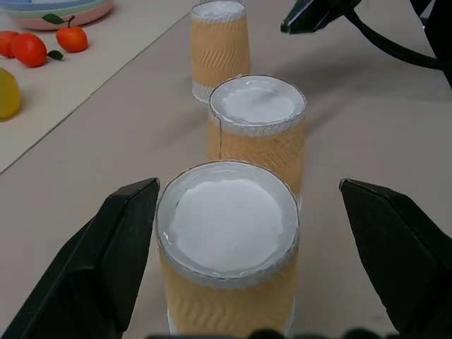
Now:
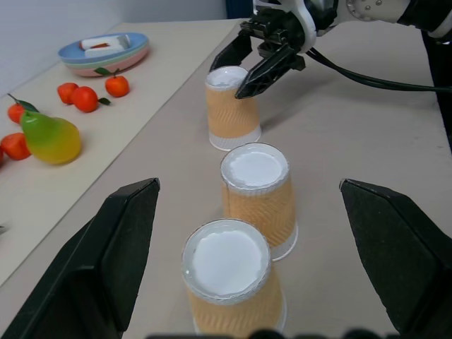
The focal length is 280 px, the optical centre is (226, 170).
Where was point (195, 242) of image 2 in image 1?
[177, 194]
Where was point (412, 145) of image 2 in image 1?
[420, 108]
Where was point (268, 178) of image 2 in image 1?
[278, 114]
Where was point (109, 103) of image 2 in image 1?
[61, 58]
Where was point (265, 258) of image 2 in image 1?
[293, 216]
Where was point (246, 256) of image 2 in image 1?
[259, 212]
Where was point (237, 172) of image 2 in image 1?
[233, 109]
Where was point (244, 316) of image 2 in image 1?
[257, 305]
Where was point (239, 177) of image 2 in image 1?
[235, 114]
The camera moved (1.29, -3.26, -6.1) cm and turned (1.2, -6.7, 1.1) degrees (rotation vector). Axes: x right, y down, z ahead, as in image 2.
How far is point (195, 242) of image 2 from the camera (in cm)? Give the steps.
In image 1: (177, 194)
Lens distortion: small
Corrected for the turn = (177, 194) rotated by (-1.2, 6.7, -1.1) degrees = (211, 200)
Shift in y = 200 - 242 = -42 px
Pixels from centre = 200 - 170 = 30 px
Depth = (focal length · move down - pixels from centre · move ahead) / shift = (280 · (-3.26) - 30 · (-6.1)) / (-42) = (-912.8 - (-183)) / (-42) = -729.8 / (-42) = 17.4 cm
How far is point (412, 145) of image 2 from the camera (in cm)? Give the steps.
In image 1: (420, 108)
Lens distortion: small
Corrected for the turn = (420, 108) rotated by (-1.2, 6.7, -1.1) degrees = (471, 104)
Shift in x = 471 - 412 = 59 px
Pixels from centre = 471 - 226 = 245 px
Depth = (focal length · move right - pixels from centre · move ahead) / shift = (280 · 1.29 - 245 · (-6.1)) / 59 = (361.2 - (-1494.5)) / 59 = 1855.7 / 59 = 31.5 cm
